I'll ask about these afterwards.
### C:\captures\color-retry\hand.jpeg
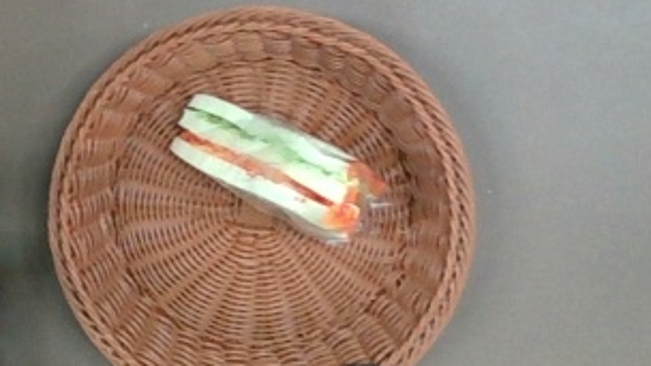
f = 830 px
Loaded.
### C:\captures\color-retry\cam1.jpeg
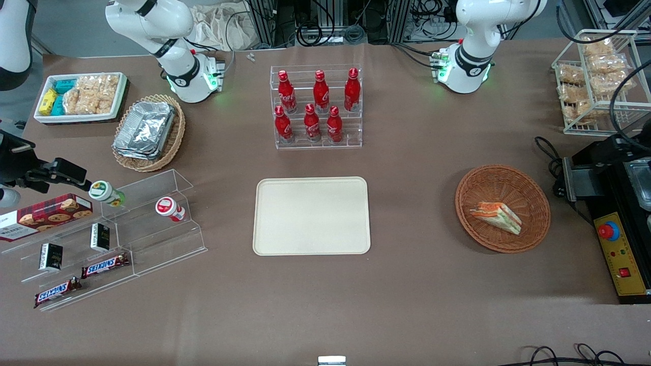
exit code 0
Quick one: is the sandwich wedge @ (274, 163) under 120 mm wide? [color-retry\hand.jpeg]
yep
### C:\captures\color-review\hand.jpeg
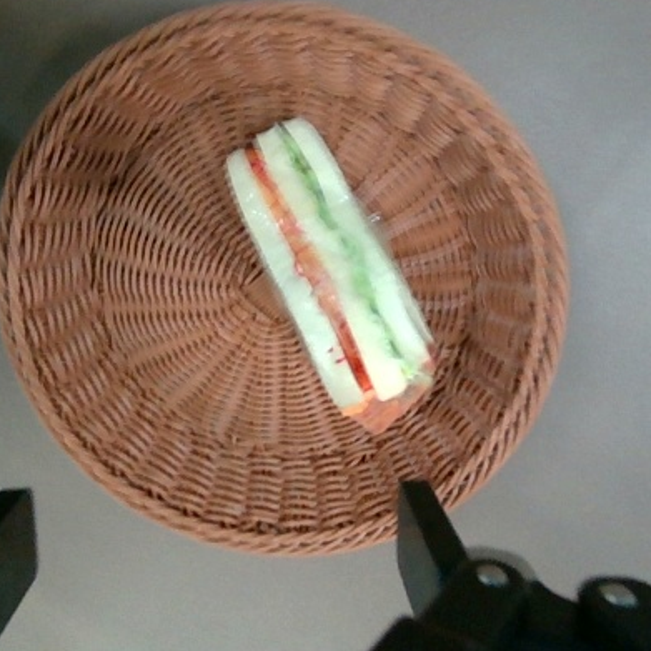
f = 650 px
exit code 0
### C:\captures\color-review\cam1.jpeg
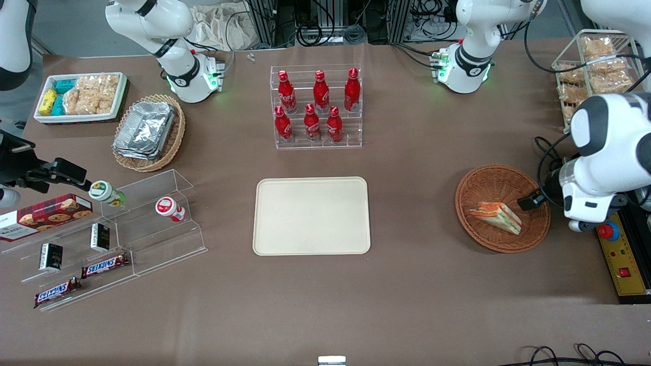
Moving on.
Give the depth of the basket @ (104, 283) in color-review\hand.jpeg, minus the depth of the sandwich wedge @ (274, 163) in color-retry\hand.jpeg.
-146 mm
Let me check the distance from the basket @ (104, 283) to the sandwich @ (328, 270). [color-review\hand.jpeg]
about 164 mm
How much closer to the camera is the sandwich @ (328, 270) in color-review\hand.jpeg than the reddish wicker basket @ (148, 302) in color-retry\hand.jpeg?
349 mm
